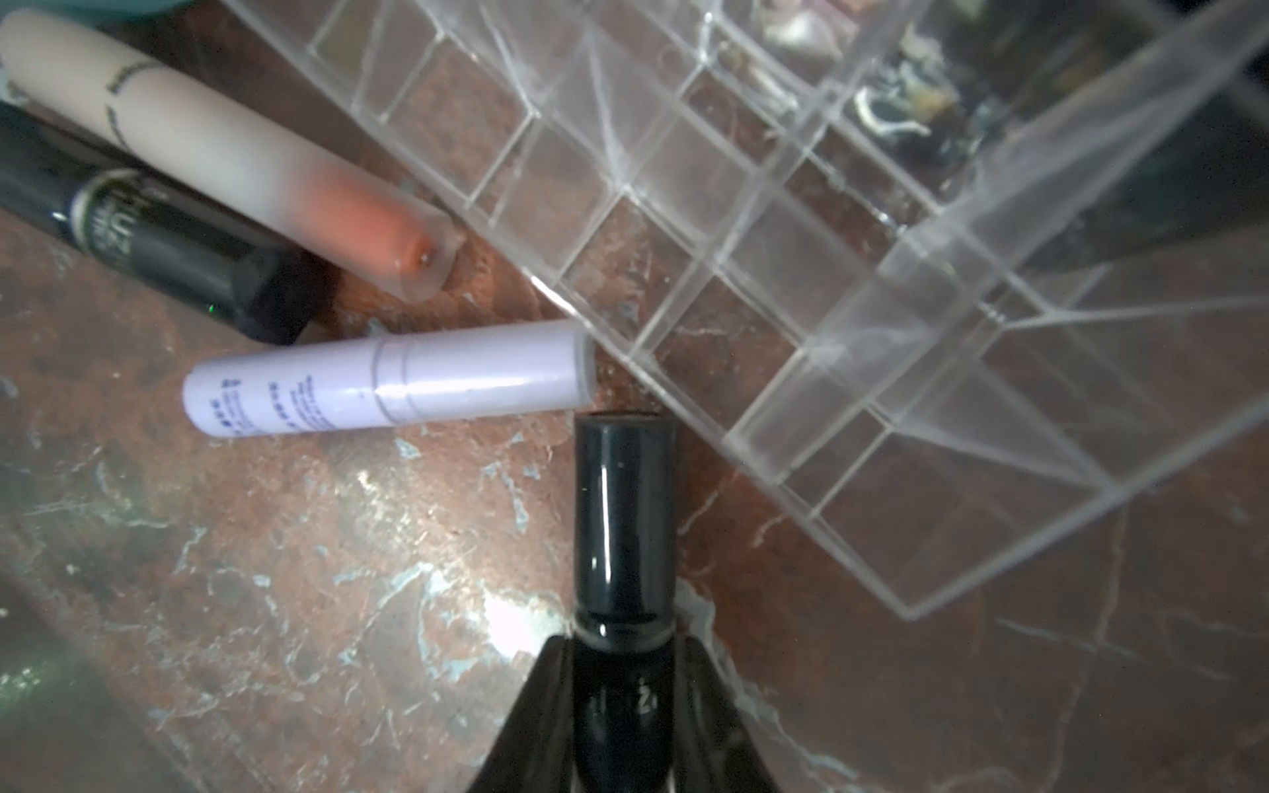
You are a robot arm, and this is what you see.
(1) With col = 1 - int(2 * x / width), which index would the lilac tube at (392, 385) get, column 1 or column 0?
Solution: column 1
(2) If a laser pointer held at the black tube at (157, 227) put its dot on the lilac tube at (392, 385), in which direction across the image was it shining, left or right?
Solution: right
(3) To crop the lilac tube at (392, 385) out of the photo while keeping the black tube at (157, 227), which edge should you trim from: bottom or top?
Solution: bottom
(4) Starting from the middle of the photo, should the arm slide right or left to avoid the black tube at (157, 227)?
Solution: right
